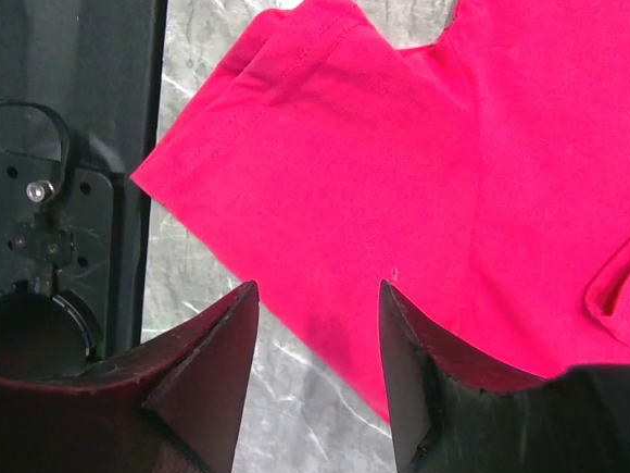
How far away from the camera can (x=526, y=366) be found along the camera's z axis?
0.715 ft

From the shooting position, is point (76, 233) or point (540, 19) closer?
point (540, 19)

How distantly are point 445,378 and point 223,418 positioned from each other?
0.061 meters

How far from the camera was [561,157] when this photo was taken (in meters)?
0.192

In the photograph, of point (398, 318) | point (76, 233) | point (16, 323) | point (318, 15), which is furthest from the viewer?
point (76, 233)

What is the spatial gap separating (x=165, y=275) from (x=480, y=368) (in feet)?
0.647

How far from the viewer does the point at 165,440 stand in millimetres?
71

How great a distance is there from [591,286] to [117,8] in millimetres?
264

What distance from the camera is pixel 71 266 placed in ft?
0.775

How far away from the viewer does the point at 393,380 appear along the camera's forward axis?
10.8 centimetres

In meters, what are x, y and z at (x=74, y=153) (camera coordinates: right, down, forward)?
(-0.125, -0.043, 0.226)

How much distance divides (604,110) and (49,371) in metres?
0.286

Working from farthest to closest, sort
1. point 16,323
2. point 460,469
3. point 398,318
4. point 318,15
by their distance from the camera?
point 16,323
point 318,15
point 398,318
point 460,469

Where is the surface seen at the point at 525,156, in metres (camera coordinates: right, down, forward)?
(0.098, -0.037, 0.195)

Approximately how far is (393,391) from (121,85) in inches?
7.66

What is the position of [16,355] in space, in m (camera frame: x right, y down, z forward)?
(-0.134, 0.053, 0.195)

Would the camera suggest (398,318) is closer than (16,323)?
Yes

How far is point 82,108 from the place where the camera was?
0.219 meters

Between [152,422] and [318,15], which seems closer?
[152,422]

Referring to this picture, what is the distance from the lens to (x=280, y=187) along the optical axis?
0.704ft

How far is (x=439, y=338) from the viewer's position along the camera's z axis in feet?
0.308

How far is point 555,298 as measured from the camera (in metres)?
0.207

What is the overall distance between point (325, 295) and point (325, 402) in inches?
2.65
